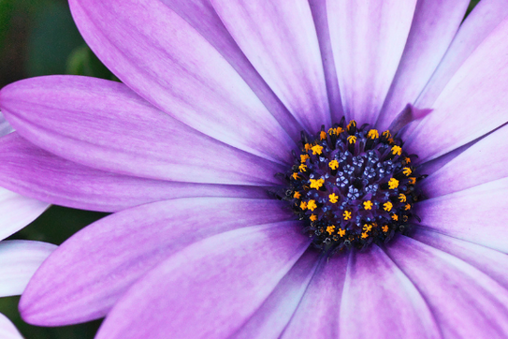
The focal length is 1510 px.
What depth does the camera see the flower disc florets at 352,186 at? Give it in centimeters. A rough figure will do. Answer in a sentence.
The z-distance from the camera to the flower disc florets at 352,186 is 15 centimeters.

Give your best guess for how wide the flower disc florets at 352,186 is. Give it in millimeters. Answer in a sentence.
A gripper closing on the flower disc florets at 352,186 needs an opening of about 12 millimeters.

